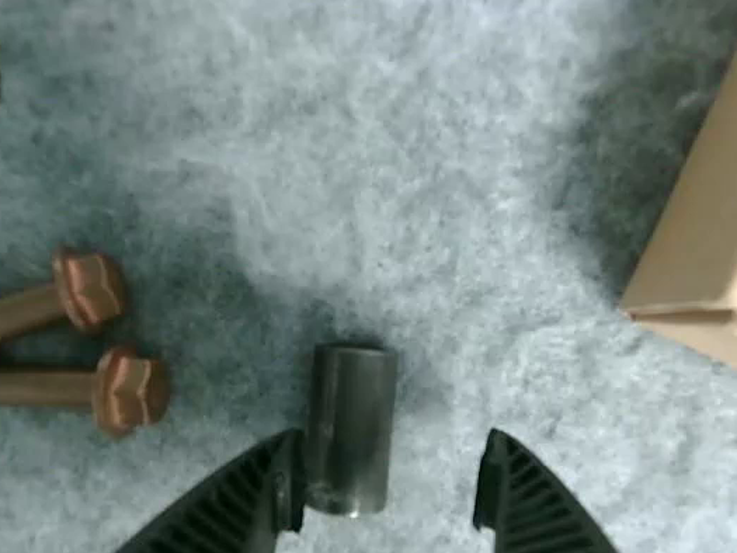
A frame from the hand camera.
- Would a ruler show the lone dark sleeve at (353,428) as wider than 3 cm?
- No.
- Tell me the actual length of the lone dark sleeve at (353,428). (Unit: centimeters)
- 3.4 cm.
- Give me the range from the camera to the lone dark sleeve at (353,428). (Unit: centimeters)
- 12.5 cm.
